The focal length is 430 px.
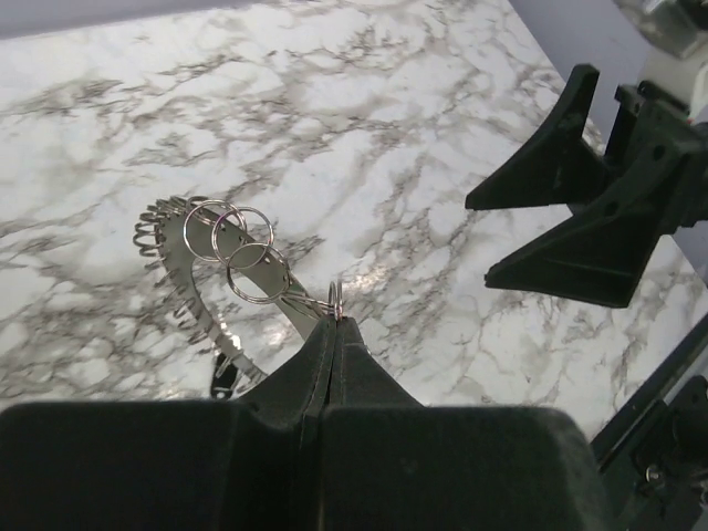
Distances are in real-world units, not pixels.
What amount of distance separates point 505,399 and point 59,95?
590 millimetres

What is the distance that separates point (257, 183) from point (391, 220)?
165 millimetres

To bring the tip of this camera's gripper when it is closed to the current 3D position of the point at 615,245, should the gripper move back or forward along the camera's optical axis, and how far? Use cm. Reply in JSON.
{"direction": "forward", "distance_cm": 9.2}

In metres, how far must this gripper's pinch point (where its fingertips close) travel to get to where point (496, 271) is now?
0.148

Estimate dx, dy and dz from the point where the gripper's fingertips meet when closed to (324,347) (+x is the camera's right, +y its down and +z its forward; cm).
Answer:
(-0.2, 0.1, -3.9)

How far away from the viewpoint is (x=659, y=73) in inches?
9.74

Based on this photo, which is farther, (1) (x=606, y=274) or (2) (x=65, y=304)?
(2) (x=65, y=304)

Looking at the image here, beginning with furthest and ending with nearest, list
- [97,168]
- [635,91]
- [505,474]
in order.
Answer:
[97,168] → [635,91] → [505,474]

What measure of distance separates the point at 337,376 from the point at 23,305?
402 millimetres

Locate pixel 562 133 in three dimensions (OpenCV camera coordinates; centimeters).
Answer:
(14.4, -9.6, 30.1)

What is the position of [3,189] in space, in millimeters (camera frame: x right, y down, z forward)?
(-326, -75, 396)

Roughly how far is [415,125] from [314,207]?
8.02 inches

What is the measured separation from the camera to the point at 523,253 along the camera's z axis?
0.256 meters

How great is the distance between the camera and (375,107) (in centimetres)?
58.1

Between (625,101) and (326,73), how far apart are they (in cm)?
39.8

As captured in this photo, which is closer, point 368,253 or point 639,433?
point 368,253

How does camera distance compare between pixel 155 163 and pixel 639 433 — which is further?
pixel 639 433

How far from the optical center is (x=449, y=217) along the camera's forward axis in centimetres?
56.7

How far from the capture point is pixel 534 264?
257 millimetres

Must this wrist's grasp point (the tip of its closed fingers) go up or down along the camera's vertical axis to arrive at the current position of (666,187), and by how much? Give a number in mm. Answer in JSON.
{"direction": "up", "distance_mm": 60}

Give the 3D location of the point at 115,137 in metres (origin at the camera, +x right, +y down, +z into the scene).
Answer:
(-0.251, -0.138, 0.447)

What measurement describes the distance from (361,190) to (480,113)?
0.843 ft

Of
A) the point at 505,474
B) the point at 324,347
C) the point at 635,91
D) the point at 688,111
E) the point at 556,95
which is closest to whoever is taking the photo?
the point at 505,474

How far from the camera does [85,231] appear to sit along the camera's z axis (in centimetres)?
40.9

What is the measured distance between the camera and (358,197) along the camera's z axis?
528 millimetres

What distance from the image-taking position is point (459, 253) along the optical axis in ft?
1.819

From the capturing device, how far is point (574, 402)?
54.6 centimetres
